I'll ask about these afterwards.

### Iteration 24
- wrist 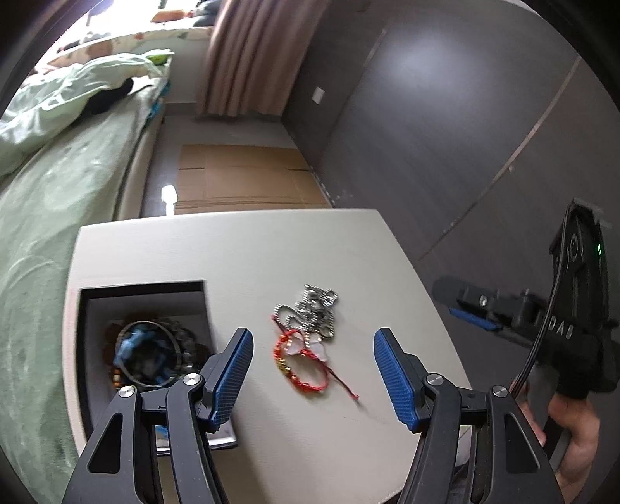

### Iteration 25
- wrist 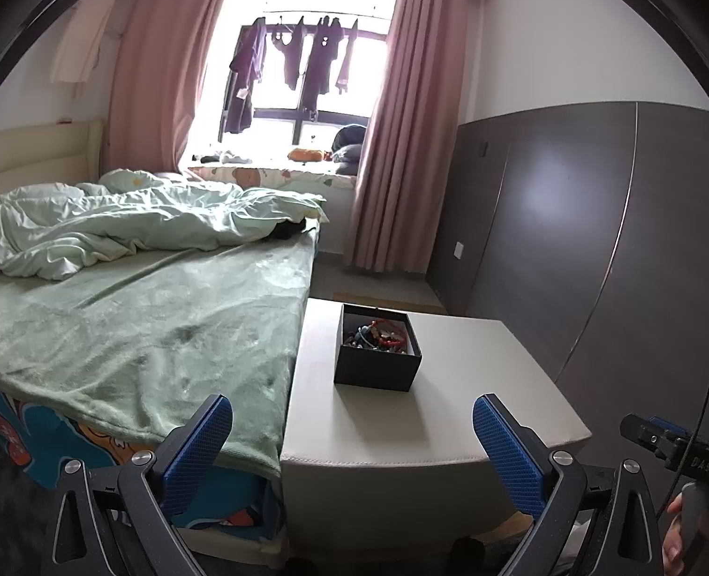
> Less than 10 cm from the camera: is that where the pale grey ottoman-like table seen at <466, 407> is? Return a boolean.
false
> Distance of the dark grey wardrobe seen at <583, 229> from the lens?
69 cm
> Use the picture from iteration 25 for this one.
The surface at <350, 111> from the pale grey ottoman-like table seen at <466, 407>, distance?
274 cm
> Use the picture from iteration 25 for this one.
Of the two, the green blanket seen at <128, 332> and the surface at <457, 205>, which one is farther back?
the surface at <457, 205>
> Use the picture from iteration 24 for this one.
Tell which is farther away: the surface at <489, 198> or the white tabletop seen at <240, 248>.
the surface at <489, 198>
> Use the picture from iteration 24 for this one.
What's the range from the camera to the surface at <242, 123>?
130 cm
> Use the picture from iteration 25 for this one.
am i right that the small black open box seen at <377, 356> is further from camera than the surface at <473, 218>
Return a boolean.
false
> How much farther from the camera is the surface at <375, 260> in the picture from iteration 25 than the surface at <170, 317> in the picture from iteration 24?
175 cm
